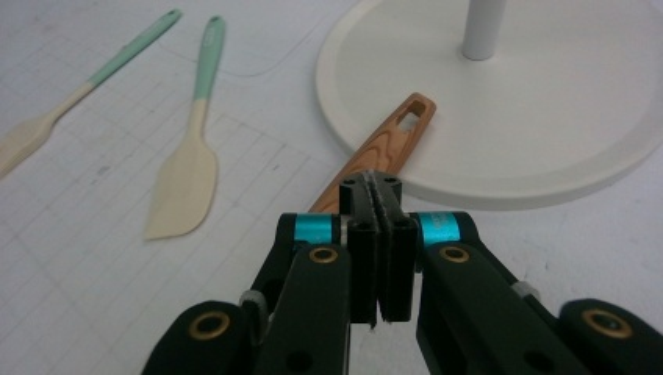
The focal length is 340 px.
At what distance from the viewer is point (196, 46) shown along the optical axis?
0.953ft

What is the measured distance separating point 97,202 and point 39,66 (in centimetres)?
20.7

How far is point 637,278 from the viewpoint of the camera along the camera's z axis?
0.140 metres

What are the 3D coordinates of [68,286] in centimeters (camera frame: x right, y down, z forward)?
(-15.0, 5.7, 19.2)

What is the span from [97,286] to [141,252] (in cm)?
2.8

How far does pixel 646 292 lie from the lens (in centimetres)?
13.7

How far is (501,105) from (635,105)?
2.38 inches

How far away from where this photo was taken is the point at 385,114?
0.196 metres

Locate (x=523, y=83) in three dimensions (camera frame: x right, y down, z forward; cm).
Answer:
(10.6, -5.7, 18.7)

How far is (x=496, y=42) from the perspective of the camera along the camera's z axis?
198 mm

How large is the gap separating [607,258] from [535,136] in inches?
2.49

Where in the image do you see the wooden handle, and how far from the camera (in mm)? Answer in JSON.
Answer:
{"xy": [383, 147], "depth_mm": 164}

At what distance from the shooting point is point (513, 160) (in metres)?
0.165

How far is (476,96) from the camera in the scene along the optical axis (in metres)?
0.190

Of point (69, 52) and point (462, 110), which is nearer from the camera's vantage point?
point (462, 110)

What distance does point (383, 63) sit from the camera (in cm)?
21.8

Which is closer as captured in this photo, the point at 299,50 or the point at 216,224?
the point at 216,224

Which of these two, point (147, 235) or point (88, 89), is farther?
point (88, 89)
